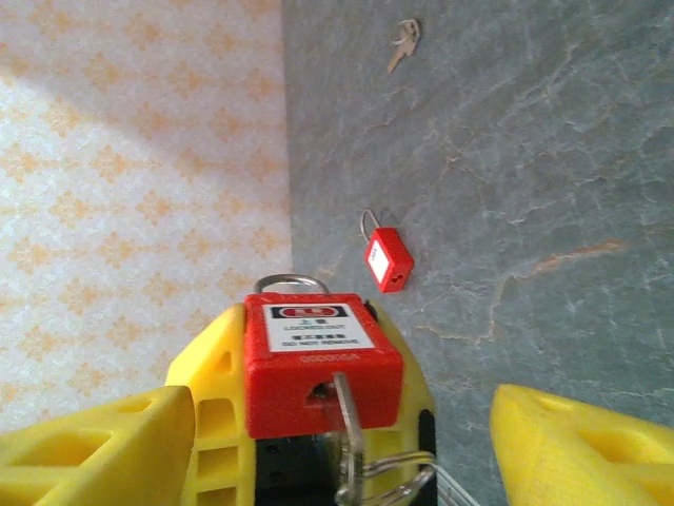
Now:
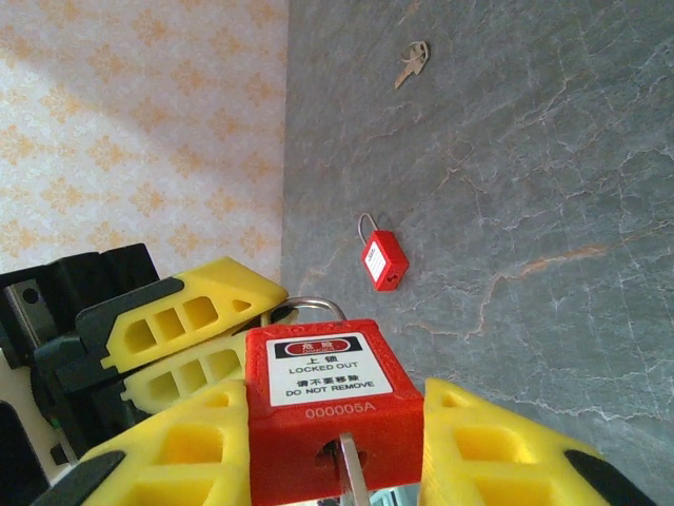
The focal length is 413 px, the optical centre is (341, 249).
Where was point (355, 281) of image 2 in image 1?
[362, 281]
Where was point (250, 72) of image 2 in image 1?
[247, 68]
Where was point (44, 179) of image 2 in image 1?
[51, 195]
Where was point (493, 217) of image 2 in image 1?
[498, 210]
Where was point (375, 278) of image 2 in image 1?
[379, 279]
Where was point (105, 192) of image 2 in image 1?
[112, 203]
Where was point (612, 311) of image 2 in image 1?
[637, 316]
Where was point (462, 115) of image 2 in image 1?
[459, 97]
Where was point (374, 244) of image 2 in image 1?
[376, 242]
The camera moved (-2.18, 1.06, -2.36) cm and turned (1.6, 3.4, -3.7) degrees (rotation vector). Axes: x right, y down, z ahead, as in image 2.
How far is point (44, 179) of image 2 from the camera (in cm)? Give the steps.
In image 1: (51, 195)
Lens distortion: small
Without the rotation = (51, 195) rotated by (-1.6, -3.4, 3.7) degrees = (18, 184)
Shift in x = 18 - 44 = -26 px
Pixels from centre = 18 - 341 = -323 px
Depth = (focal length * move right - pixels from centre * move ahead) / shift = (413 * (-2.18) - (-323) * (-2.36)) / (-26) = (-900.34 - 762.28) / (-26) = -1662.62 / (-26) = 63.9 cm
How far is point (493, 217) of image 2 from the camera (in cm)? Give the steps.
In image 1: (498, 210)
Lens distortion: small
Without the rotation = (498, 210) rotated by (-1.6, -3.4, 3.7) degrees = (472, 231)
Shift in x = 472 - 493 = -21 px
Pixels from centre = 472 - 341 = 131 px
Depth = (focal length * move right - pixels from centre * move ahead) / shift = (413 * (-2.18) - 131 * (-2.36)) / (-21) = (-900.34 - (-309.16)) / (-21) = -591.18 / (-21) = 28.2 cm
